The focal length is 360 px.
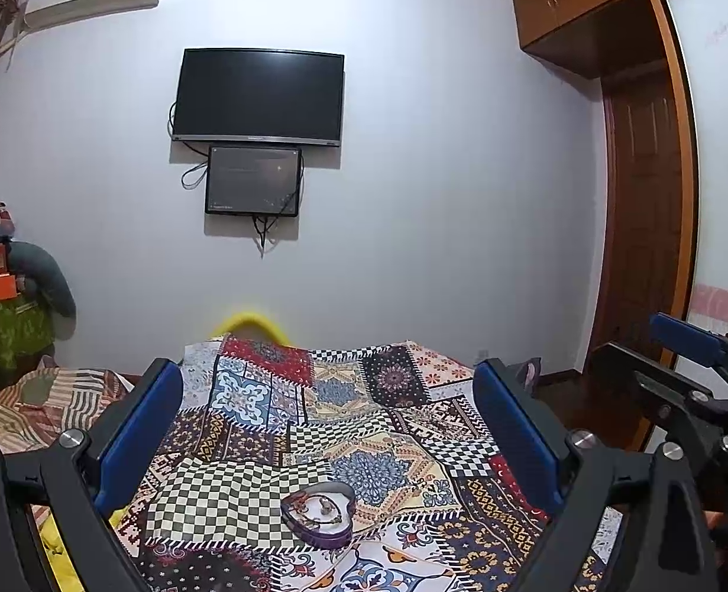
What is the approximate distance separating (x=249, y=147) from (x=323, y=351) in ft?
2.940

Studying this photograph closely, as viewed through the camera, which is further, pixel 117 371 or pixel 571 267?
pixel 571 267

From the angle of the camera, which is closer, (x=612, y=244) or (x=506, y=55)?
(x=506, y=55)

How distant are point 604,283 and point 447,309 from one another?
1.115 metres

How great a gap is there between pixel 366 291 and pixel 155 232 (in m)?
1.000

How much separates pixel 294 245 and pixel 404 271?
1.742 feet

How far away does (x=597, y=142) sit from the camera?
6.139ft

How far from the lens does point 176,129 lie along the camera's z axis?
4.109 ft

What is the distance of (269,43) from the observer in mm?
1318

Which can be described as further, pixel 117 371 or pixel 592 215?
pixel 592 215

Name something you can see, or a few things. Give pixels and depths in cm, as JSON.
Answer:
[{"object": "purple heart-shaped jewelry box", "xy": [320, 514], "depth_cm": 42.0}, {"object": "patchwork bedspread", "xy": [386, 429], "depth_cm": 65.1}]

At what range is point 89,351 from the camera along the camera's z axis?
55.49 inches

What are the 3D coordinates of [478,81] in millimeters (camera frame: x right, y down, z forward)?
(630, -1093, 1597)

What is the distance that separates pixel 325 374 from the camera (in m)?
0.969

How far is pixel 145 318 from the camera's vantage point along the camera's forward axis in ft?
4.776

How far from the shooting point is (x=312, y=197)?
1.532 meters

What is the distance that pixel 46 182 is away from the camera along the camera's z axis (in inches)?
46.20

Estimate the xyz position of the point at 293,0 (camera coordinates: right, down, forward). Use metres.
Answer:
(-0.305, -1.397, 1.281)
